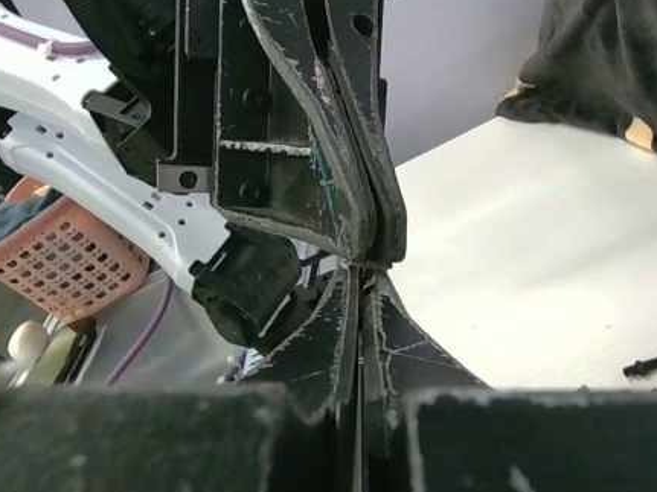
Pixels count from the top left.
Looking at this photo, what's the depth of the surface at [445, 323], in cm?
51 cm
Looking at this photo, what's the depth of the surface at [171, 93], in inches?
12 in
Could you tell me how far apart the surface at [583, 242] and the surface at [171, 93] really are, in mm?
355 mm
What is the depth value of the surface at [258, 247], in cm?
49 cm
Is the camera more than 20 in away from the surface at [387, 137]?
yes
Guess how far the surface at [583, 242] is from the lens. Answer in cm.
49 cm
